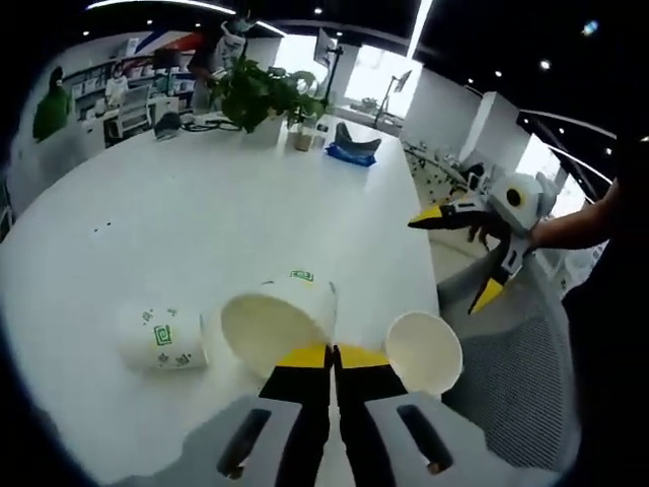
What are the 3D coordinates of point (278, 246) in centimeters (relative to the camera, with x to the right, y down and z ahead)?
(-7.9, 0.4, 32.6)

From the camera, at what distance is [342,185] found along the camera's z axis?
0.551m

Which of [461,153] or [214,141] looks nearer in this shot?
[214,141]

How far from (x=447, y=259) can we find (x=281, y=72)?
203.7cm

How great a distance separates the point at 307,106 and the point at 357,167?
10.63 inches

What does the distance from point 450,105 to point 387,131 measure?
7.969 feet

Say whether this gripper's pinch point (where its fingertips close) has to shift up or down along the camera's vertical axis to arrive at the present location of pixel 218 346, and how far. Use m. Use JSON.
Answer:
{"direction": "down", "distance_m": 0.059}

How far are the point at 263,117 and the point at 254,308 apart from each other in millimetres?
662

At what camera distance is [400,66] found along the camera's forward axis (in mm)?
3475

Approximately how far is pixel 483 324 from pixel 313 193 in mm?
426

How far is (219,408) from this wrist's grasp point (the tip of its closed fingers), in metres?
0.148

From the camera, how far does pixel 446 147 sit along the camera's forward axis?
404.1cm

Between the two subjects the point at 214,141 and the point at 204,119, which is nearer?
the point at 214,141

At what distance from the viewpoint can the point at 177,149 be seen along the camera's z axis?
517mm

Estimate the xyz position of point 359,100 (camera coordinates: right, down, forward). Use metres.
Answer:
(0.658, -3.107, 3.931)

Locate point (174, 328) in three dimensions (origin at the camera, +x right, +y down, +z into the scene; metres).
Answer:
(-0.127, 0.070, 0.133)

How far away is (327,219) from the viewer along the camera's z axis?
16.26 inches

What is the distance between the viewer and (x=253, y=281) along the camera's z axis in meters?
0.265

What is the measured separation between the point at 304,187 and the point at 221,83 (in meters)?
0.463

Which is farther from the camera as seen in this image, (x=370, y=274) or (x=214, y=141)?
(x=214, y=141)

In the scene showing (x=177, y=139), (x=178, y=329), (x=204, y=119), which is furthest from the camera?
(x=204, y=119)

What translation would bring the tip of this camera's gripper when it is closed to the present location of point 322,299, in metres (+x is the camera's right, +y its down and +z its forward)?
(-0.002, -0.014, 0.010)

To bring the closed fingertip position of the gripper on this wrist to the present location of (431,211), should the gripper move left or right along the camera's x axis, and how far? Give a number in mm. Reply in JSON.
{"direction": "right", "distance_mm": 138}

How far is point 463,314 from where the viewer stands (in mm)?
284

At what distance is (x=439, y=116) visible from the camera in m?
3.759

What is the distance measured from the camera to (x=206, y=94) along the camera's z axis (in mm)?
950

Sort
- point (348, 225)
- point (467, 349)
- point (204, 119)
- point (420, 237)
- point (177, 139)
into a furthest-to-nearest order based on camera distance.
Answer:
point (204, 119)
point (177, 139)
point (420, 237)
point (348, 225)
point (467, 349)
